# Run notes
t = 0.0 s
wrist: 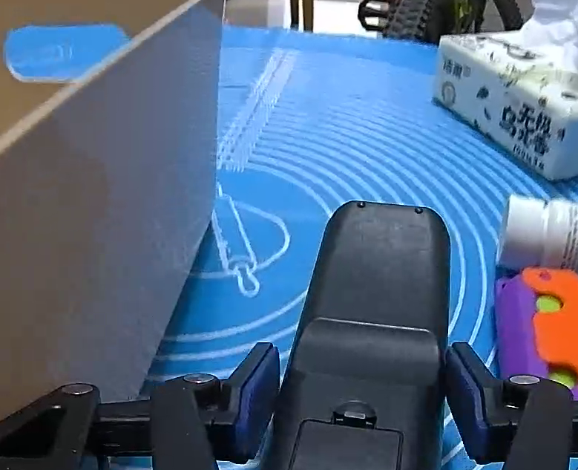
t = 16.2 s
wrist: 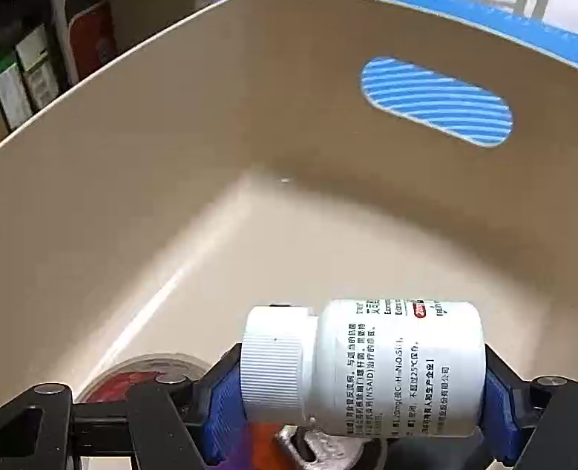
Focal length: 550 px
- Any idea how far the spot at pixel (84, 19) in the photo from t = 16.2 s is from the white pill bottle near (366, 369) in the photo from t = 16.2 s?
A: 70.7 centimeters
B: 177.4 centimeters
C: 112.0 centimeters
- C
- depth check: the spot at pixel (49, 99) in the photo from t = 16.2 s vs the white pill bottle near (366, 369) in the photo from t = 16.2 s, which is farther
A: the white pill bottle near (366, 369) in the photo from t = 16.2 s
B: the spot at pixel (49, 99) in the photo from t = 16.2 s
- B
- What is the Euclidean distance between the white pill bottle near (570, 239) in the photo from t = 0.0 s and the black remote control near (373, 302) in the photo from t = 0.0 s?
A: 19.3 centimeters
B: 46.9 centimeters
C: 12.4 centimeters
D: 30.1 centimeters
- C
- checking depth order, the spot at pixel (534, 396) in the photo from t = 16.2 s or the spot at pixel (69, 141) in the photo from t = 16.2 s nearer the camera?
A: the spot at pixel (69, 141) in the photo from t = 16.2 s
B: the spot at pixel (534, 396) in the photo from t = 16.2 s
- B
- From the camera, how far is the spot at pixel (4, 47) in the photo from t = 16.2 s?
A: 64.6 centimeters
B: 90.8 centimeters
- B
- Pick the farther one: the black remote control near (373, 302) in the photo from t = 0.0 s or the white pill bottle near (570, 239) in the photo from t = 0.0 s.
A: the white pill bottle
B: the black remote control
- A
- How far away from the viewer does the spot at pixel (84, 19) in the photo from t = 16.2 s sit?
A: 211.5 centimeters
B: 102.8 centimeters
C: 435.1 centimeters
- B
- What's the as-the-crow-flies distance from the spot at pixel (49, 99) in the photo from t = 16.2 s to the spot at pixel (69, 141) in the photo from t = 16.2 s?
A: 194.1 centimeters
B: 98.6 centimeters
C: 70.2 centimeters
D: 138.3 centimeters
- B
